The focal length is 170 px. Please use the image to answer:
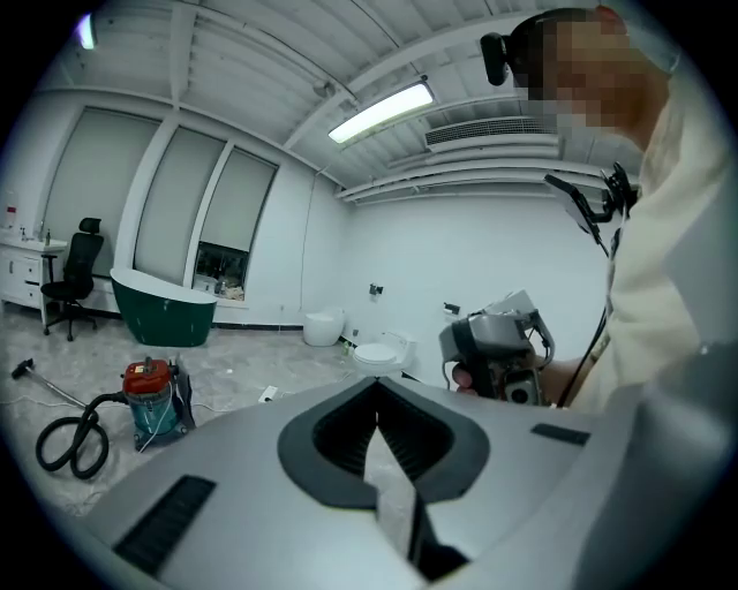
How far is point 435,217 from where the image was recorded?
213.1 cm

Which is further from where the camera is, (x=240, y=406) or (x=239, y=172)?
(x=239, y=172)

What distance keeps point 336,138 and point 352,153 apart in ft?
2.235

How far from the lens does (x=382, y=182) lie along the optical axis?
220.0cm

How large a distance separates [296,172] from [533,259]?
3.373m

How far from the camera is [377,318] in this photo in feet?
8.185

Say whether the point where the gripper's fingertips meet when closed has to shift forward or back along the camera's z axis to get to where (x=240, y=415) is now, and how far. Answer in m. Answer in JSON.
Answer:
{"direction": "back", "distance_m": 0.049}

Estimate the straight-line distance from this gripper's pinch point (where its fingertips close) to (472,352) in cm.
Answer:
6.4

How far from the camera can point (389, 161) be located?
2179 mm

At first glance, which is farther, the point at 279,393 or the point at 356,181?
the point at 356,181

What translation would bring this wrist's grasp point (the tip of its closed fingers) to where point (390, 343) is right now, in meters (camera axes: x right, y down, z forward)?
(0.192, 0.523, 1.837)

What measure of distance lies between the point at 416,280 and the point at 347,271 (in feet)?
4.304

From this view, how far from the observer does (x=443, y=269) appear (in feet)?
6.537

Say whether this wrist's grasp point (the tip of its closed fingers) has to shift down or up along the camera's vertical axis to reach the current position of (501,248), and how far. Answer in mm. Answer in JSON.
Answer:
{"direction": "up", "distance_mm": 544}

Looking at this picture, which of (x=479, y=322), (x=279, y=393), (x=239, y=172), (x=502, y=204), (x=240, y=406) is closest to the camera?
(x=479, y=322)

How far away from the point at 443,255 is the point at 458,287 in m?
0.442

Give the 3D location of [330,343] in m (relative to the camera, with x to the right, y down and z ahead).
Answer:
(-0.667, 0.790, 2.640)

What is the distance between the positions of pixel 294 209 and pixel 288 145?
3.106ft

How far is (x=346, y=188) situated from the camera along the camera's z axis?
2852mm

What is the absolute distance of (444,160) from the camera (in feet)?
5.171

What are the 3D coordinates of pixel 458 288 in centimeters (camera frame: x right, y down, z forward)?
(96.4, -5.8, 185.6)

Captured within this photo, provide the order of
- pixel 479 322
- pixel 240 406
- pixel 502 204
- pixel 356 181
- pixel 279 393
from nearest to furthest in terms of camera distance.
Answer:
pixel 479 322 → pixel 240 406 → pixel 279 393 → pixel 502 204 → pixel 356 181

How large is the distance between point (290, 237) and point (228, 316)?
148.7 cm

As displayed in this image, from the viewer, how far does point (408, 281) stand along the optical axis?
2262 millimetres

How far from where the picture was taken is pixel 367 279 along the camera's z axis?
106.79 inches

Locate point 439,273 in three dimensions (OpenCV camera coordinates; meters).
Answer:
(0.806, -0.243, 2.017)
